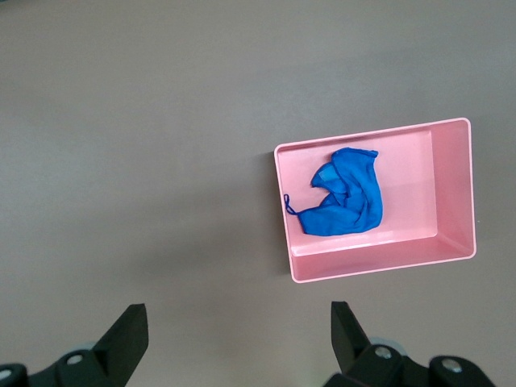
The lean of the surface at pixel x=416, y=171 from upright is 89 degrees.
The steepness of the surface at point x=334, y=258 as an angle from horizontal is 83 degrees.
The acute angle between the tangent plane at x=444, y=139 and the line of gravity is 10 degrees.
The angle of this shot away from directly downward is 10 degrees.
